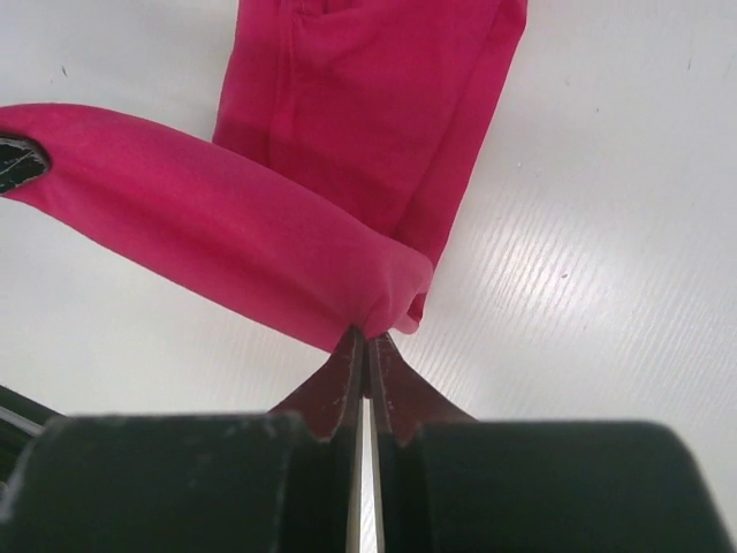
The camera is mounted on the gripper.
- pixel (324, 103) depth: 0.288 metres
- pixel (393, 122) range from camera: 0.283 metres
- viewer distance to pixel (50, 78): 0.330 metres
- pixel (179, 234) camera depth: 0.163 metres
- closest to lens, pixel (171, 266) or pixel (542, 313): Pixel (171, 266)
- pixel (252, 265) distance from lens: 0.155 metres
- 3D distance between pixel (542, 313) and pixel (171, 266): 0.226 metres
